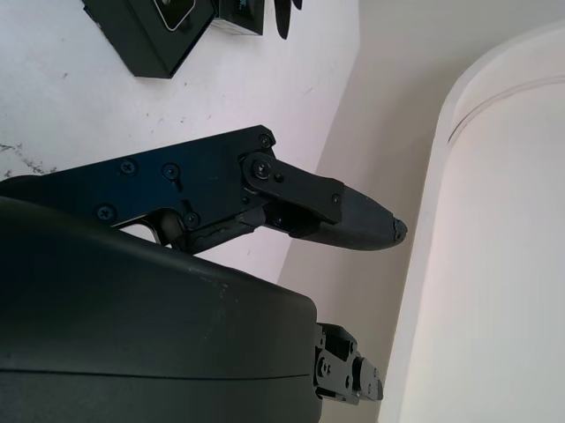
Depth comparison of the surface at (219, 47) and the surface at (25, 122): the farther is the surface at (219, 47).
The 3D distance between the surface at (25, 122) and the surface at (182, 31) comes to 13 centimeters.
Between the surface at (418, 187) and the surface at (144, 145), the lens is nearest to the surface at (144, 145).
